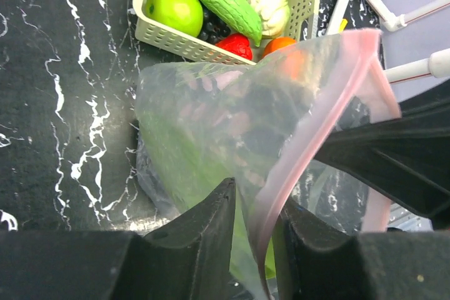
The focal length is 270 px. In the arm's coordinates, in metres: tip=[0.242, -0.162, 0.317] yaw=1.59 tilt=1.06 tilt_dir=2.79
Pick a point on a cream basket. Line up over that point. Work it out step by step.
Cream basket: at (154, 32)
Spot straight below the gripper: (143, 176)
Offset right in the picture ≈ -0.003 m
Offset up in the picture ≈ 0.196 m
Picture right, in the arm's axes = (cos(yaw), sin(yaw)) = (cos(1.59), sin(1.59)) = (-0.019, 1.000)
Picture up, in the arm's axes = (-sin(yaw), cos(yaw)) = (-1.000, -0.019)
Move = offset right * picture right + offset up * picture up = -0.003 * (-0.019, 1.000) + 0.196 * (-1.000, -0.019) = (-0.196, -0.007) m
New position = tip + move = (0.242, -0.162) + (-0.196, -0.007) = (0.046, -0.169) m
Length of the move = sqrt((-0.196)^2 + (-0.007)^2) = 0.196 m
Lined up already (within 0.02 m)? 0.196 >= 0.02, so no
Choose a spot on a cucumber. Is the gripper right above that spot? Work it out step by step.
Cucumber: at (235, 12)
Spot straight below the gripper: (143, 176)
Offset right in the picture ≈ 0.103 m
Offset up in the picture ≈ 0.242 m
Picture right, in the arm's axes = (cos(yaw), sin(yaw)) = (cos(1.59), sin(1.59)) = (-0.019, 1.000)
Picture up, in the arm's axes = (-sin(yaw), cos(yaw)) = (-1.000, -0.019)
Move = offset right * picture right + offset up * picture up = 0.103 * (-0.019, 1.000) + 0.242 * (-1.000, -0.019) = (-0.244, 0.098) m
New position = tip + move = (0.242, -0.162) + (-0.244, 0.098) = (-0.002, -0.064) m
Length of the move = sqrt((-0.244)^2 + 0.098^2) = 0.263 m
Lined up (within 0.02 m)? 0.263 >= 0.02, so no
